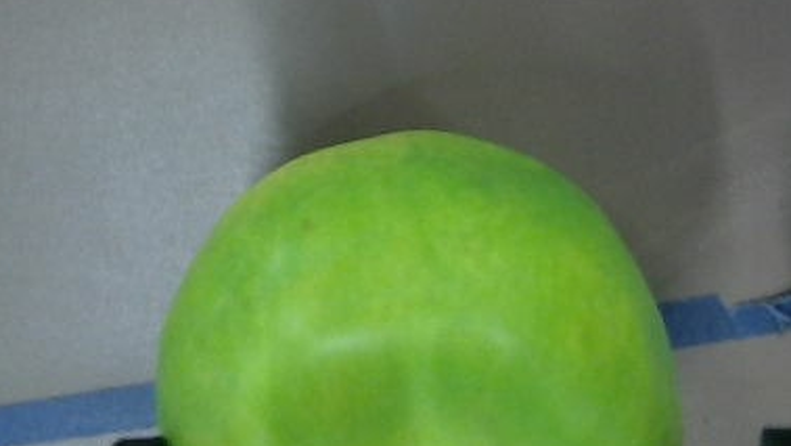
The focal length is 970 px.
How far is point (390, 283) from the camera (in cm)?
12.5
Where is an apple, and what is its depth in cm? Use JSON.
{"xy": [423, 336], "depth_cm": 12.2}
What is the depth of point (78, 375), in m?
0.197
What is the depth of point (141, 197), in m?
0.187
